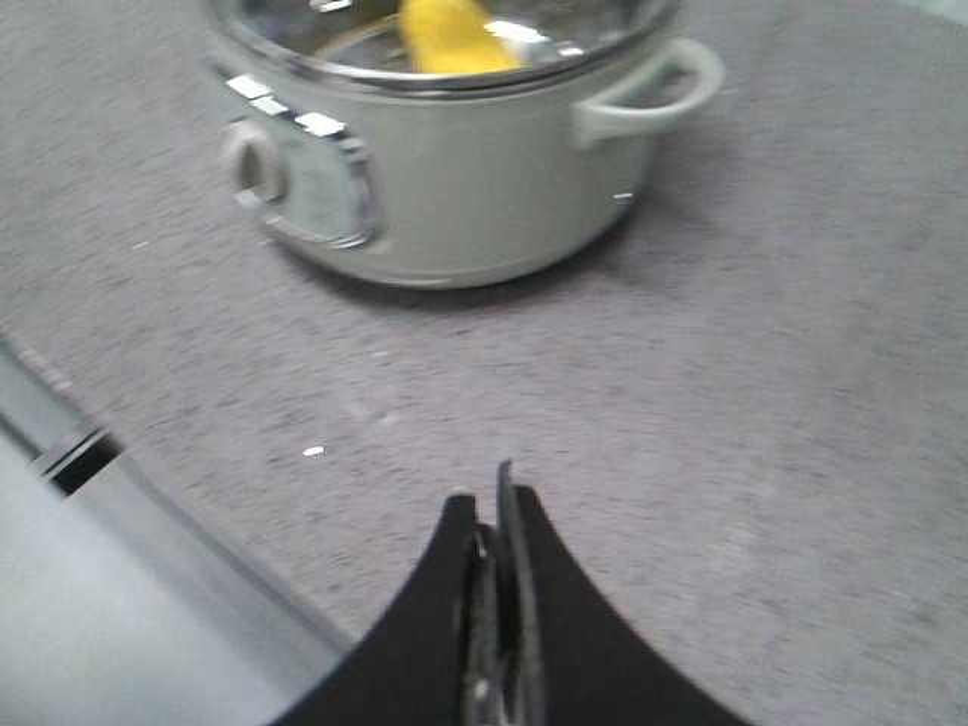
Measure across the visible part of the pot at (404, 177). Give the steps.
True size ~ 21.4 cm
Opposite edges: (224, 144), (654, 144)
Size in pixels = 654 - 224 = 430 px
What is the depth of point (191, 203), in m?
0.465
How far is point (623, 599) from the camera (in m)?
0.317
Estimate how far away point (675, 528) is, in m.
0.337
